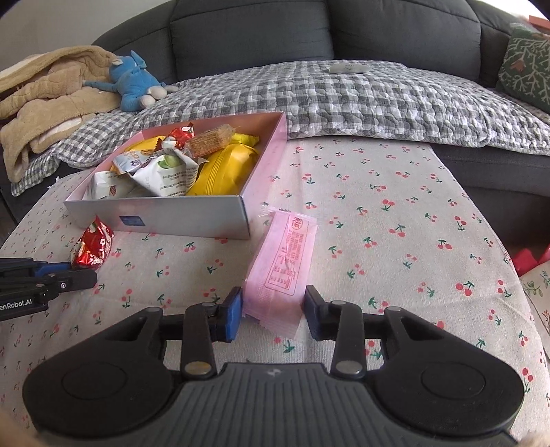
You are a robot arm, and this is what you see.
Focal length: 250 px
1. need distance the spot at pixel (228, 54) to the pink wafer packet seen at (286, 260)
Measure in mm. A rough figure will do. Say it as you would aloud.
eight hundred twenty-seven millimetres
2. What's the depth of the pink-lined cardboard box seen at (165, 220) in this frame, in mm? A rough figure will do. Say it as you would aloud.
two hundred seventeen millimetres
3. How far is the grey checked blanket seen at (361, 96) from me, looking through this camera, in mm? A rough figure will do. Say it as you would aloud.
three hundred twenty-two millimetres
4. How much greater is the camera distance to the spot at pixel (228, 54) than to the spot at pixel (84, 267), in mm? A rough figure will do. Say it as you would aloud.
four hundred ninety-nine millimetres
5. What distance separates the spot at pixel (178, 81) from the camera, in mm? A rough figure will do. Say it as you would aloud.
seven hundred seventy-four millimetres
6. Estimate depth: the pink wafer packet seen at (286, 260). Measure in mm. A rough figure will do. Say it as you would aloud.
one hundred forty millimetres
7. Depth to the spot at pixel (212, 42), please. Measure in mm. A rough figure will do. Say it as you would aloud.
six hundred sixty-nine millimetres
